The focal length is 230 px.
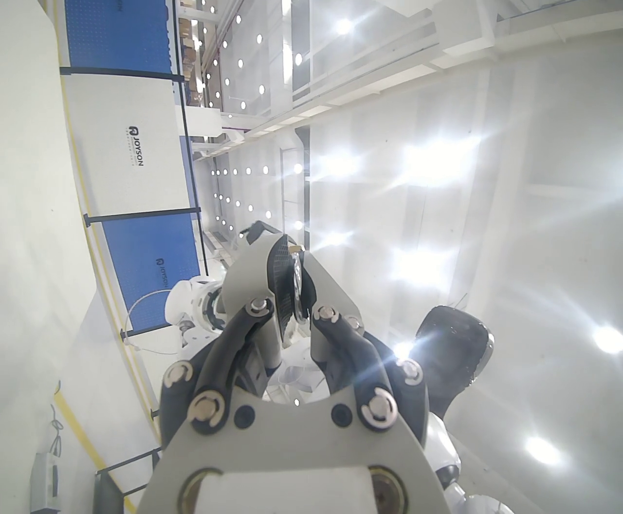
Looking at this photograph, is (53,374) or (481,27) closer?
(53,374)

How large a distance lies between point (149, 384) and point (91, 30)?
4.283m

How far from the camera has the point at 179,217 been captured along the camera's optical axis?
9.217ft

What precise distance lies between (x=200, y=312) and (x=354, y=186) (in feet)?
19.651

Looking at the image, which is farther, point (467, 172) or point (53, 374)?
point (467, 172)

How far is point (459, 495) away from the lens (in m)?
0.365

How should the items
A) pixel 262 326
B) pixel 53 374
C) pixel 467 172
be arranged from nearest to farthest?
pixel 262 326 → pixel 53 374 → pixel 467 172

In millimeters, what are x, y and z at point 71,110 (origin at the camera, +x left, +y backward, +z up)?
(2277, -2077, 1439)

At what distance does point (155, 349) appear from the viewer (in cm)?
319.6

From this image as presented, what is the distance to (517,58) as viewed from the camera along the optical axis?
9.529 ft

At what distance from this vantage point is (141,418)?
305.7cm

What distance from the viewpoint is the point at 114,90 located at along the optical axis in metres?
2.166

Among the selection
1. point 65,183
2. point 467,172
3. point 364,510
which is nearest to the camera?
point 364,510

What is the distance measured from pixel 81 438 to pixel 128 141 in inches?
103.83

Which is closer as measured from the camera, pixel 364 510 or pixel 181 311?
pixel 364 510

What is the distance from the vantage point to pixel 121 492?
1547 mm

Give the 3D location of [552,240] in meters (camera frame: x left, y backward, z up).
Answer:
(-3.428, -2.962, 0.230)

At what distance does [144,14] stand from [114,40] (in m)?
0.395

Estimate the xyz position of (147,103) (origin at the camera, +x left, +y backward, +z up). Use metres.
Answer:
(1.622, -2.322, 1.603)

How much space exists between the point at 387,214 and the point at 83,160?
16.780ft

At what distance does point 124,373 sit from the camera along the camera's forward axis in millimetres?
2802

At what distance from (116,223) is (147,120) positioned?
1.180 m

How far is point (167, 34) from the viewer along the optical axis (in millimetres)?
2190
